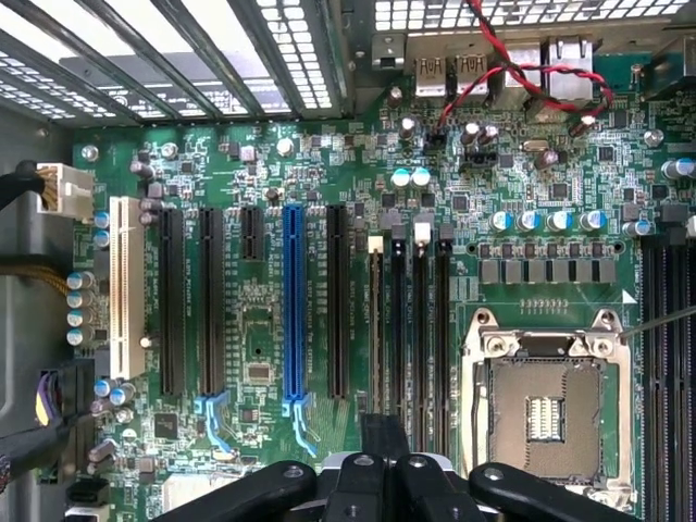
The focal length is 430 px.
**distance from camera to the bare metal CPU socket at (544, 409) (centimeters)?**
20 cm.

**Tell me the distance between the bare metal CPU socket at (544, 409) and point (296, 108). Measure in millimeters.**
Just about 181 mm.

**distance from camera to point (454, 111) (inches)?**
Close to 8 in.

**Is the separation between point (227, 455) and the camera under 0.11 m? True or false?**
false

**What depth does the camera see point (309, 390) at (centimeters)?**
21 cm.

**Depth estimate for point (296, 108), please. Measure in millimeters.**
Around 196 mm.

